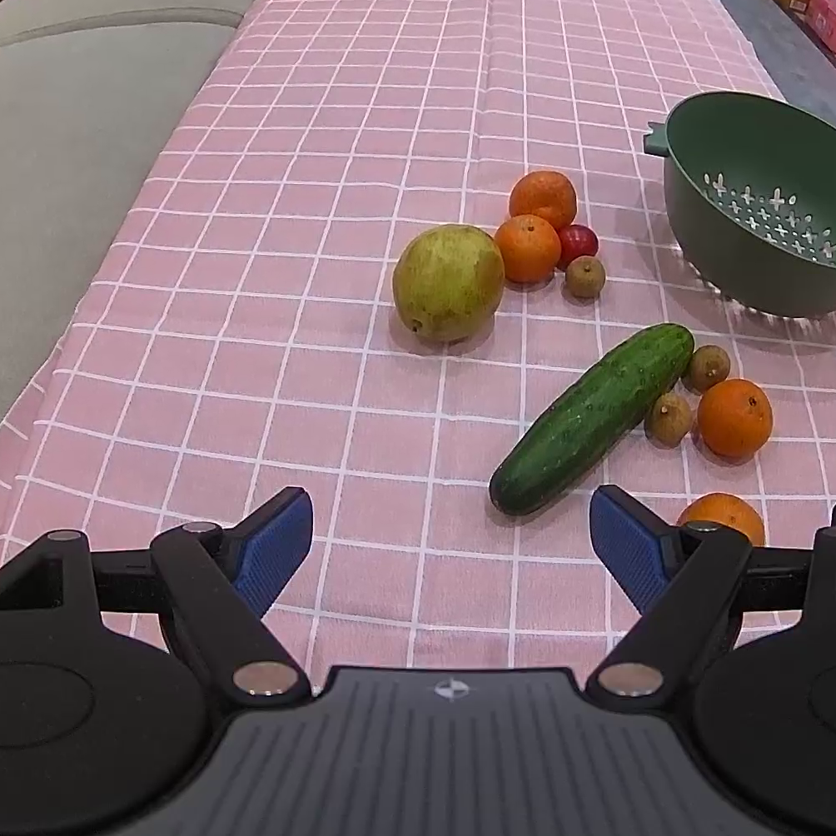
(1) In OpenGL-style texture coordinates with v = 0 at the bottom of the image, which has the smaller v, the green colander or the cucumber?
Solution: the cucumber
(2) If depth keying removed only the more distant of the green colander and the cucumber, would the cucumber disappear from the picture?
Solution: no
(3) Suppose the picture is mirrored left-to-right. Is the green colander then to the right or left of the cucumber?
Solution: left
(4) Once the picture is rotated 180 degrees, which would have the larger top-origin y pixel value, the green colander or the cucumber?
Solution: the green colander
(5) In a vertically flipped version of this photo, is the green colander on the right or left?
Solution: right
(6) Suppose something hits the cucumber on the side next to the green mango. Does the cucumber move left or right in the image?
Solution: right
